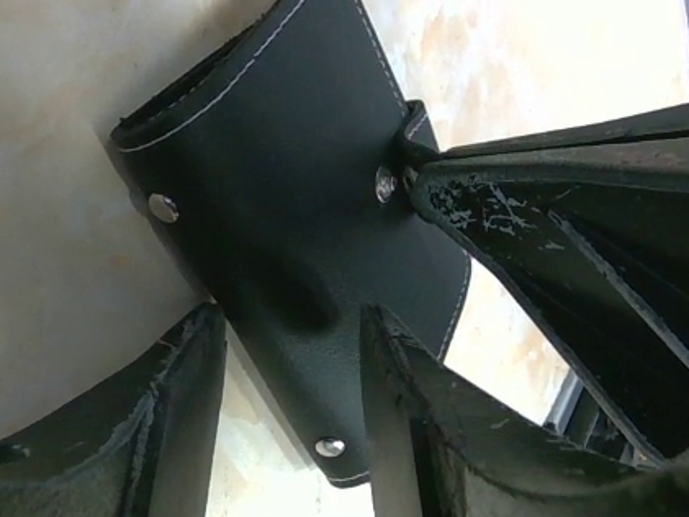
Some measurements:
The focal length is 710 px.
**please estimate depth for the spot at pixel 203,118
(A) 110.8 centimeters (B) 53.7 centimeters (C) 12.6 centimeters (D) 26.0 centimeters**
(C)

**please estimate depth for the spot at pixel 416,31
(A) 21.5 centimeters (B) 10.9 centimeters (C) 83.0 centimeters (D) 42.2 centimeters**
(A)

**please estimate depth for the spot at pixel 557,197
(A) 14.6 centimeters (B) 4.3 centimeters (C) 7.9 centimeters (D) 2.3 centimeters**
(A)

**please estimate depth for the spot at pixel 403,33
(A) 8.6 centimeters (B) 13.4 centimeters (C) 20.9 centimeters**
(C)

